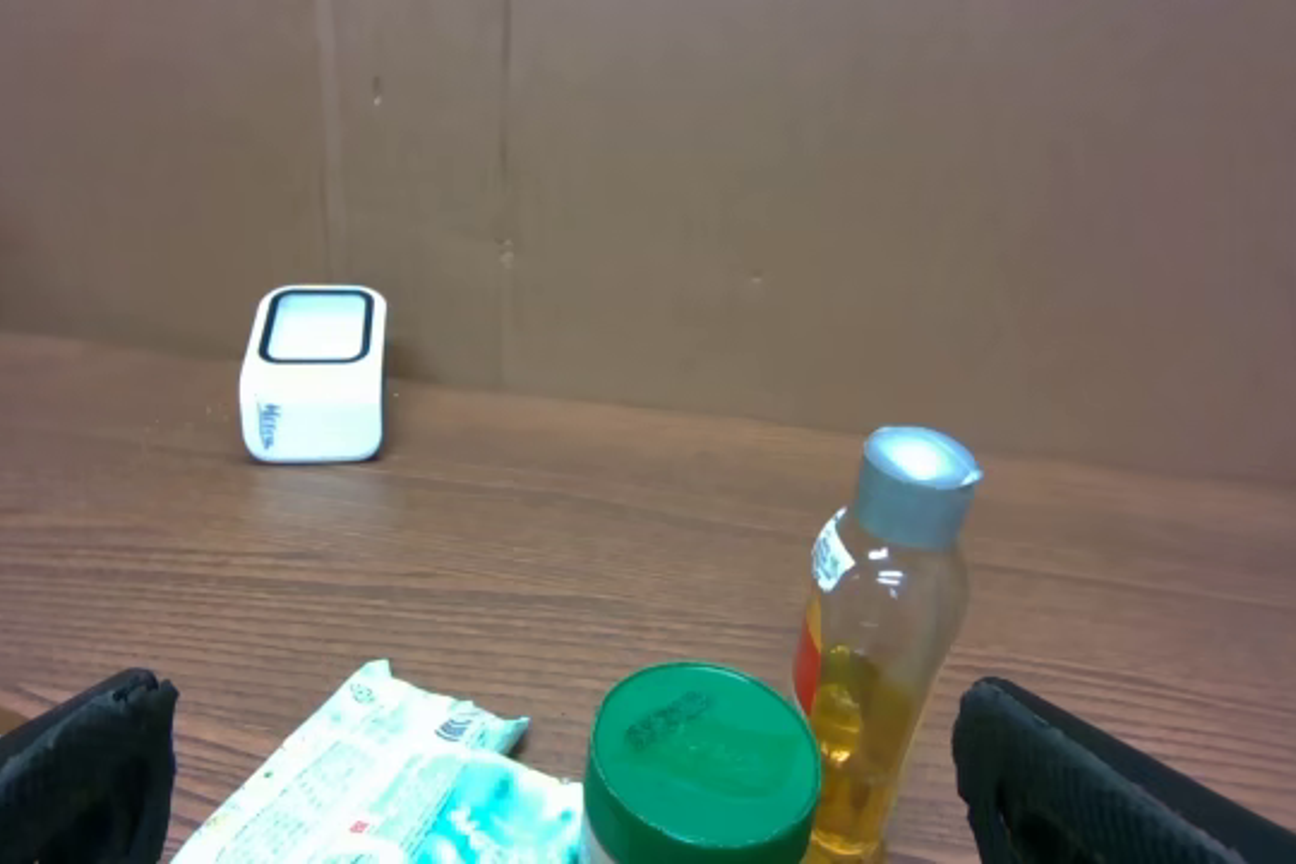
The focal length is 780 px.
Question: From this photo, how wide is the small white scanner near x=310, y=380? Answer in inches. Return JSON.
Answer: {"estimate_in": 3.5}

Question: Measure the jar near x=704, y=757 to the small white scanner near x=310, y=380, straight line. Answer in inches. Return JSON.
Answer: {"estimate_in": 14.9}

